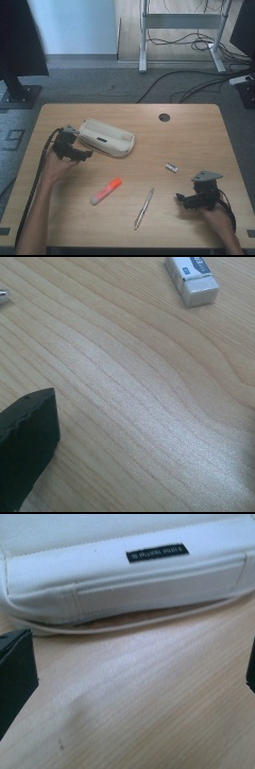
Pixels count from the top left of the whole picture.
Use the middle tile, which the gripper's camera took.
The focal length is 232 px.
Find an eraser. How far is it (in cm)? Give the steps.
Pixel: (194, 278)
Endpoints: (176, 287), (209, 269)
Size in the image = √((209 - 176)² + (287 - 269)²) = 38 px
True size ≈ 2.0 cm
Distance from the camera = focal length × true size / size in the image = 232 × 2.0 / 38 = 12.2 cm
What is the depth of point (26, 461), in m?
0.066
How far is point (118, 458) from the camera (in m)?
0.094
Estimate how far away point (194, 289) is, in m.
0.123
